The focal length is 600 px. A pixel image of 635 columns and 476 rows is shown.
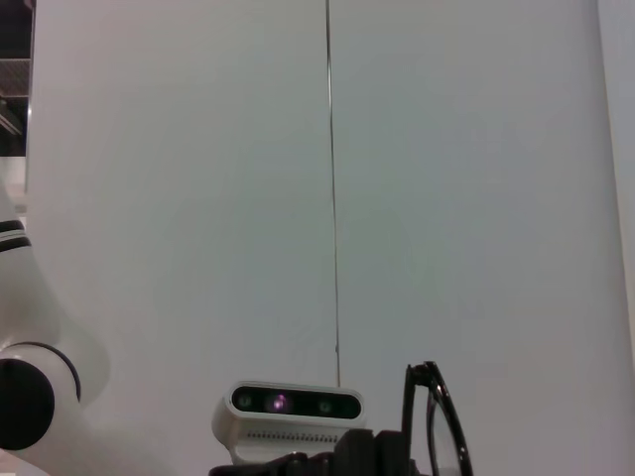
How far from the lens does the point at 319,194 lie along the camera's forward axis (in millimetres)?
756

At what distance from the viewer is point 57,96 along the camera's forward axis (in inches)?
30.04

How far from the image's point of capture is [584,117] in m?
0.780

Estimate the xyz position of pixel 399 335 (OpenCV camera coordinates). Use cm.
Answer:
(9.3, 11.9, 74.4)

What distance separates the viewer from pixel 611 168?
775 mm

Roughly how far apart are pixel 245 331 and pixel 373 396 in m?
0.176

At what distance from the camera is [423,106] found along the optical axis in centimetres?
76.8

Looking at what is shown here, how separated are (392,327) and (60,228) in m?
0.427

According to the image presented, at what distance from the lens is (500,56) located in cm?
78.1

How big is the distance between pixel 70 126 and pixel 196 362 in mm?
334

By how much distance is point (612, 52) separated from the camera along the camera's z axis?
0.779 metres

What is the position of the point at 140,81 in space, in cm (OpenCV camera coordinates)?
(-23.3, -20.0, 76.6)

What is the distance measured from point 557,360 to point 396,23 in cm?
46.9

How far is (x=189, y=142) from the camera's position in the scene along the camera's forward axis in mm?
761

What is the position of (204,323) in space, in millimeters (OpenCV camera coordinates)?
(-148, 104, 744)

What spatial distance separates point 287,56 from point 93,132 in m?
0.261

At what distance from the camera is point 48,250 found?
740mm

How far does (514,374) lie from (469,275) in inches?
5.15
